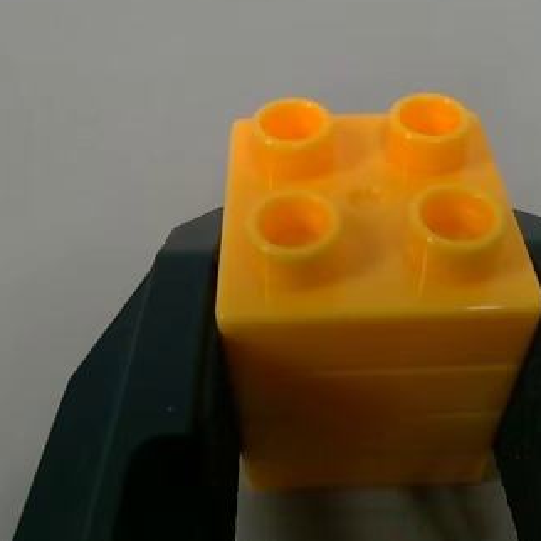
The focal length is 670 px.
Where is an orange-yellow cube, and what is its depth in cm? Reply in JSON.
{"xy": [380, 298], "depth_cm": 6.4}
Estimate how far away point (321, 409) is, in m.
0.07
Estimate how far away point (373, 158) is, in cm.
7.9
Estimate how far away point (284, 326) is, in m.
0.06
